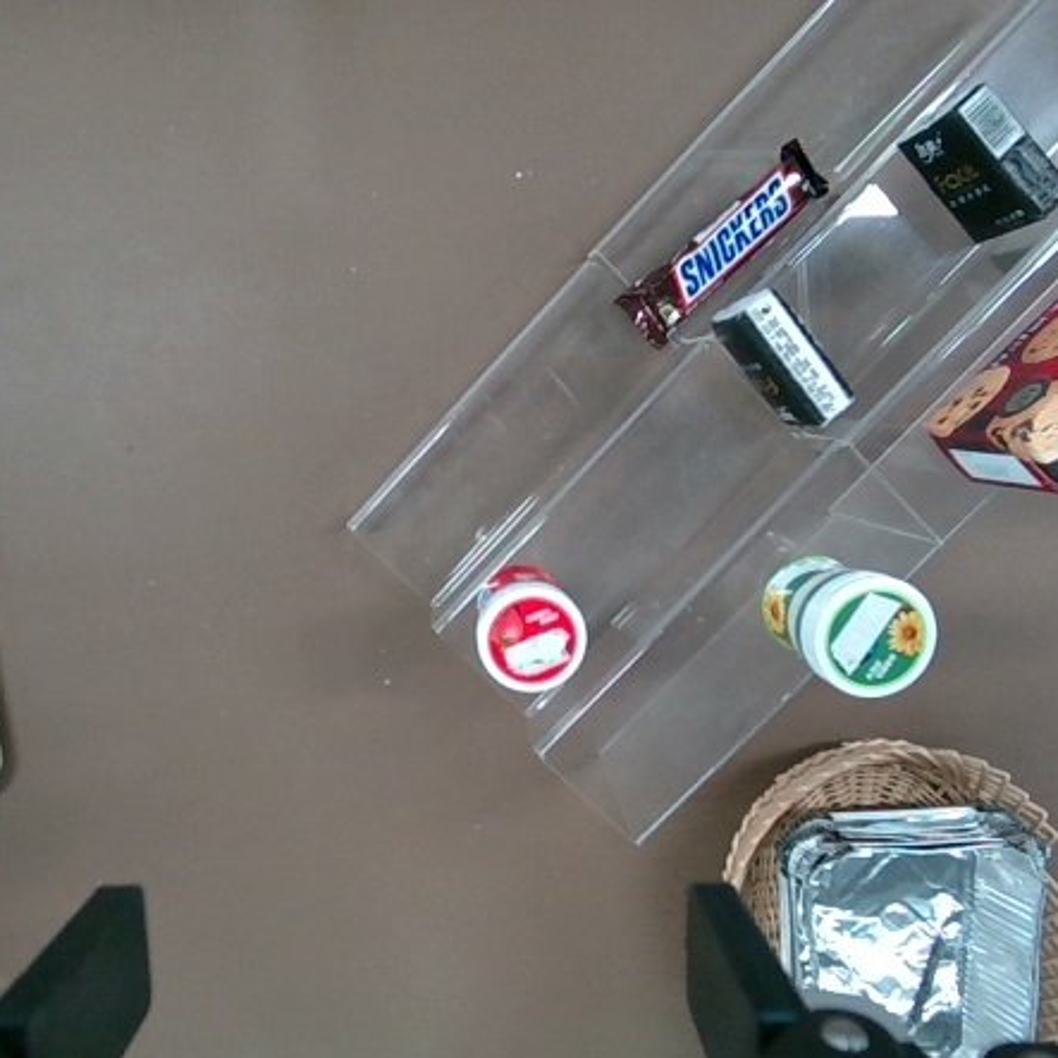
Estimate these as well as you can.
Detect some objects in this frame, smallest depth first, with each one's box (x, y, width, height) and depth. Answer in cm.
white green round container: [762, 556, 177, 141], 39.1 cm
small black box: [712, 289, 141, 138], 43.7 cm
white red round container: [475, 564, 113, 129], 44.1 cm
wrapped chocolate bar: [616, 139, 213, 210], 50.5 cm

